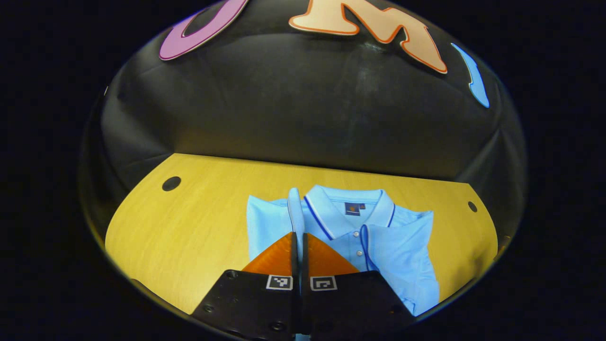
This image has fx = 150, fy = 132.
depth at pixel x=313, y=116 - 9.4 in.
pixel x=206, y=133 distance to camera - 10.6 in.
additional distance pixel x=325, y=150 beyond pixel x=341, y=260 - 7.9 in.
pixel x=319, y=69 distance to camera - 7.0 in.
